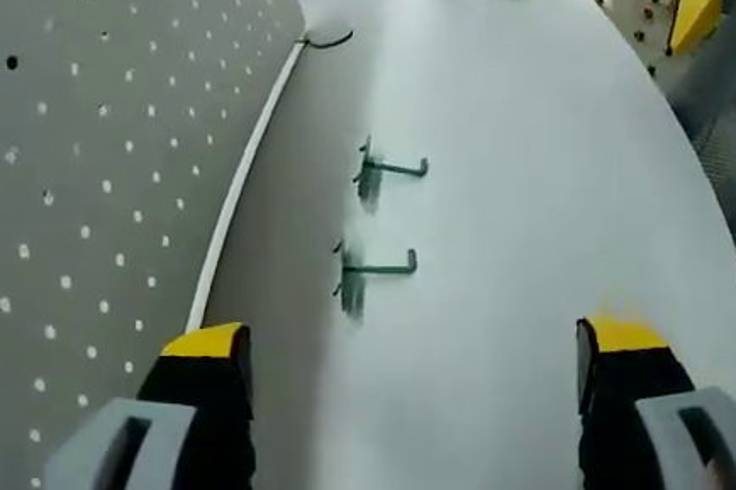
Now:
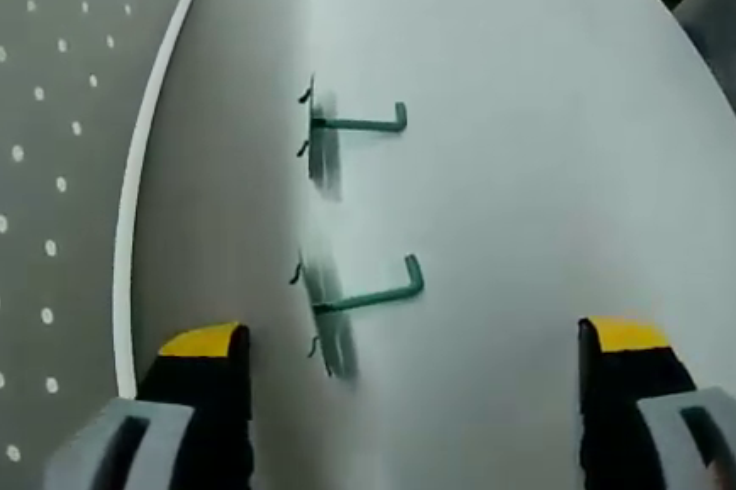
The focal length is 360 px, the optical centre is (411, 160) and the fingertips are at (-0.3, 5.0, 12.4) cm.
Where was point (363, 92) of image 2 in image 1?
[403, 149]
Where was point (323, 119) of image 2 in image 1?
[372, 162]
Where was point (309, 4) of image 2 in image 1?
[377, 84]
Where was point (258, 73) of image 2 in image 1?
[333, 133]
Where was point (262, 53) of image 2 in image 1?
[338, 119]
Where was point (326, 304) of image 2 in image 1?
[352, 267]
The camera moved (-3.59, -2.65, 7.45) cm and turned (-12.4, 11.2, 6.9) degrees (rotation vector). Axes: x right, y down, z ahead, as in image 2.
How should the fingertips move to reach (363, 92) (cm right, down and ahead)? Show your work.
Match in image 1: (403, 149)
Lens distortion: small
Corrected for the turn = (403, 149) rotated by (12.4, -11.2, -6.9) degrees = (324, 73)
Parallax in x = 324 - 363 = -39 px
Pixels from centre = 324 - 411 = -87 px
Depth = (focal length * move right - pixels from centre * move ahead) / parallax = (360 * (-3.59) - (-87) * 7.45) / (-39) = (-1292.4 - (-648.15)) / (-39) = -644.25 / (-39) = 16.5 cm
Right of the camera = (x - centre x) * depth / focal length = (363 - 411) * 16.5 / 360 = -2.2 cm
Down from the camera = (y - centre y) * depth / focal length = (92 - 160) * 16.5 / 360 = -3.1 cm
From the fingertips = (right, down, depth) - fingertips = (-2.2, -3.1, 16.5) - (-0.3, 5.0, 12.4) = (-1.9, -8.1, 4.1) cm
Between the fingers? no
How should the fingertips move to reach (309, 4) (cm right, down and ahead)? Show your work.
Match in image 1: (377, 84)
Lens distortion: too large to triangulate
Depth by eye ≈ 19.7 cm
Right of the camera ≈ -6.2 cm
Down from the camera ≈ -9.4 cm
From the fingertips = (right, down, depth) - fingertips = (-6.2, -9.4, 19.7) - (-0.3, 5.0, 12.4) = (-5.9, -14.4, 7.3) cm
Between the fingers? no
